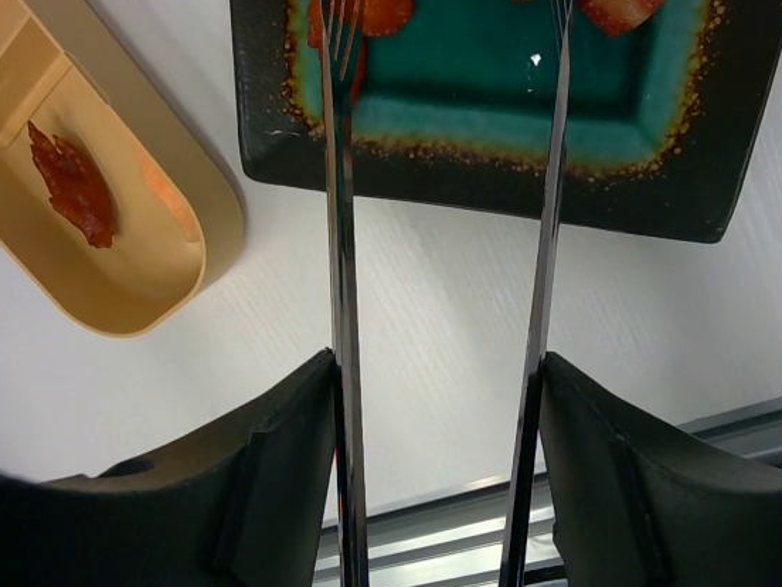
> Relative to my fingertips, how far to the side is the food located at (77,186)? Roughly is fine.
That's 179 mm to the left.
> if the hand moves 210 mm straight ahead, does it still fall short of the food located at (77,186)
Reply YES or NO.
NO
